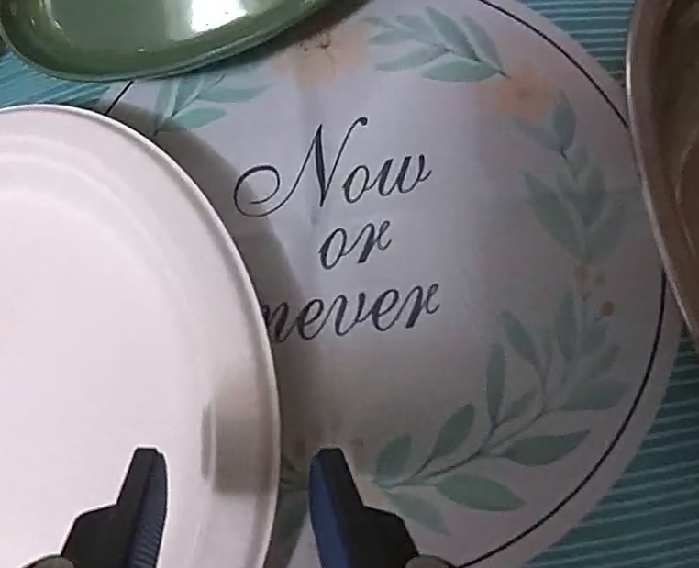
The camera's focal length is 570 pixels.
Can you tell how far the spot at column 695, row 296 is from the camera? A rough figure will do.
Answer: roughly 93 mm
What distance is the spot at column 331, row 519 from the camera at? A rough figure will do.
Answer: roughly 97 mm
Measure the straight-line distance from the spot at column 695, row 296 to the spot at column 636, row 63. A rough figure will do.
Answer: roughly 50 mm
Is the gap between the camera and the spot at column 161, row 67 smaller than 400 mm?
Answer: yep
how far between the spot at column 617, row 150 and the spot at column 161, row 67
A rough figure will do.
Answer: roughly 143 mm
